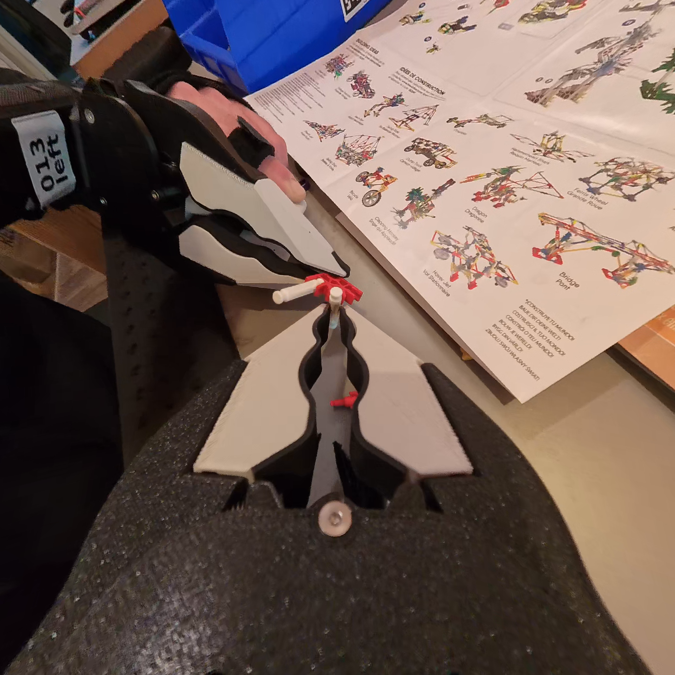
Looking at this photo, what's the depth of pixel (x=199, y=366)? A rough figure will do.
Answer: 20cm.
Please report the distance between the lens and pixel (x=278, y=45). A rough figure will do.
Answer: 29cm.
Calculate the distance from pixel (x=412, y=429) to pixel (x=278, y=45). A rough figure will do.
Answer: 40cm.
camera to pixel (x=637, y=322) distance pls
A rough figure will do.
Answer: 12cm.
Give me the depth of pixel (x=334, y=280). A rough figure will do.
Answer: 16cm.
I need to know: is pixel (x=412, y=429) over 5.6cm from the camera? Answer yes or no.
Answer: Yes.
